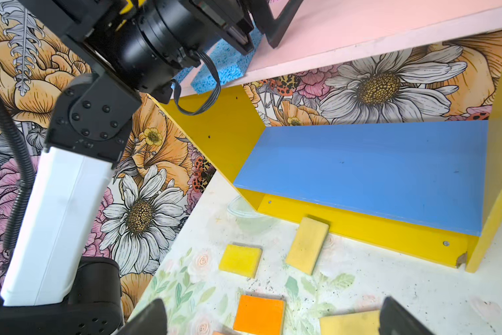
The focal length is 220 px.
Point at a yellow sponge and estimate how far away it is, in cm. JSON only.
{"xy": [303, 253], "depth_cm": 51.8}
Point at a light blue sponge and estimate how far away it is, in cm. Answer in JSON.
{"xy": [231, 61], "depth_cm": 26.5}
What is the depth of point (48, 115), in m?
0.549
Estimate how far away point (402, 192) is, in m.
0.371
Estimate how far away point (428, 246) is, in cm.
42.5
